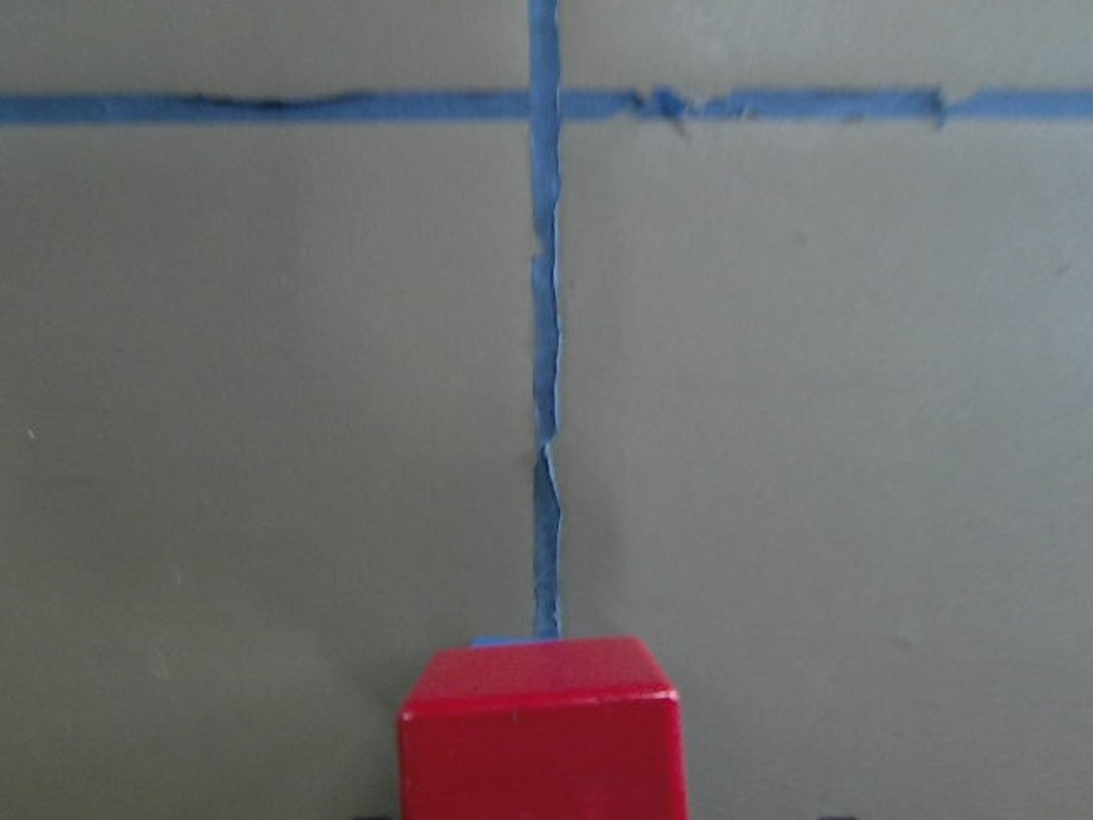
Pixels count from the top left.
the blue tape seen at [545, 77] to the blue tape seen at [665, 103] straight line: 0.04 meters
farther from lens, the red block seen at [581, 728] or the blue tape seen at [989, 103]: the blue tape
